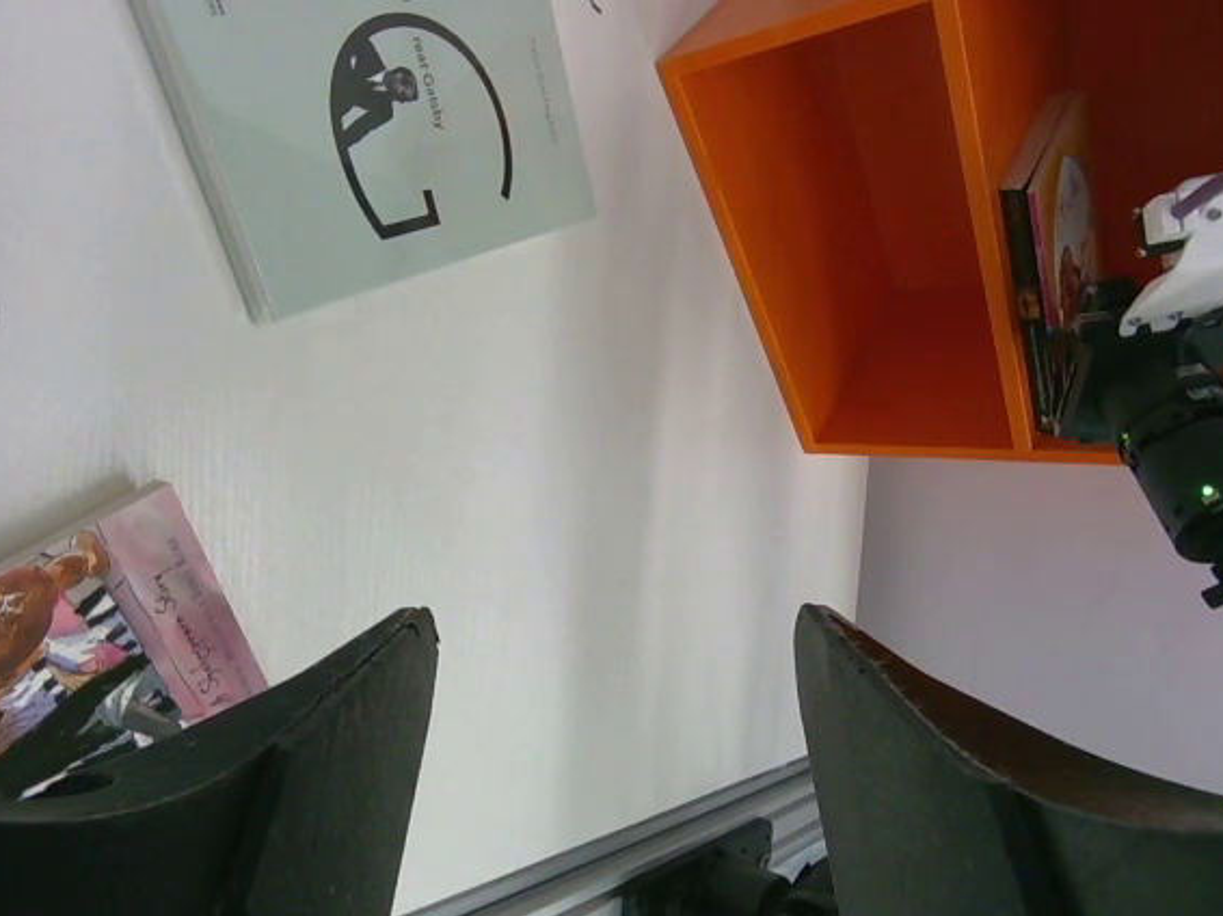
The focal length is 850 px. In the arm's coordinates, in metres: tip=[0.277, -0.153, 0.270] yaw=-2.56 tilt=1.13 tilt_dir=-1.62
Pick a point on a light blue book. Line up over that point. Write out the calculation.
Light blue book: pixel (377, 141)
Spot straight below the gripper: (104, 555)
Offset right in the image ~ 0.115 m
Offset up in the image ~ 0.176 m
Image right, in the arm's axes = (cos(yaw), sin(yaw)) = (cos(-2.56), sin(-2.56)) = (-0.836, -0.549)
Image up, in the arm's axes = (-sin(yaw), cos(yaw)) = (0.549, -0.836)
Move = offset right * image right + offset up * image up = 0.115 * (-0.836, -0.549) + 0.176 * (0.549, -0.836) = (0.000, -0.210) m
Target = tip + move = (0.277, -0.153) + (0.000, -0.210) = (0.277, -0.363) m
Distance to move = sqrt(0.000**2 + (-0.210)**2) = 0.210 m
Lined up to begin with (within 0.02 m)? 0.210 >= 0.02, so no
